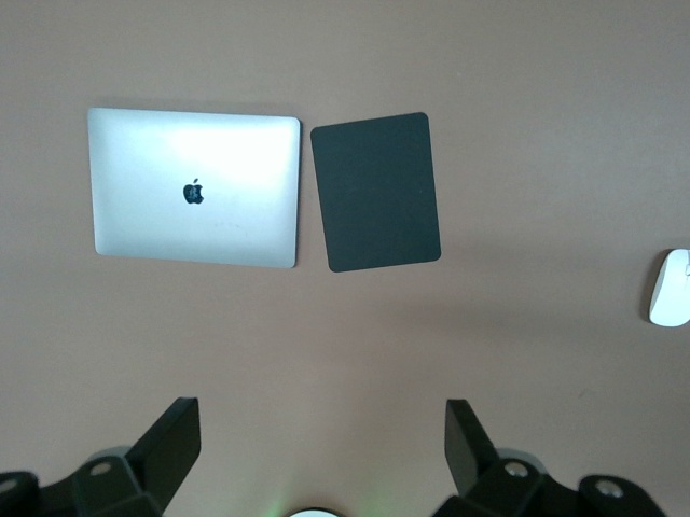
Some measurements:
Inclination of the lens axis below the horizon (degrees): 79
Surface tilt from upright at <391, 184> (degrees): 90
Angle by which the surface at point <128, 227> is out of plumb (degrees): 87
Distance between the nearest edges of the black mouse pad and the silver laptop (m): 0.015
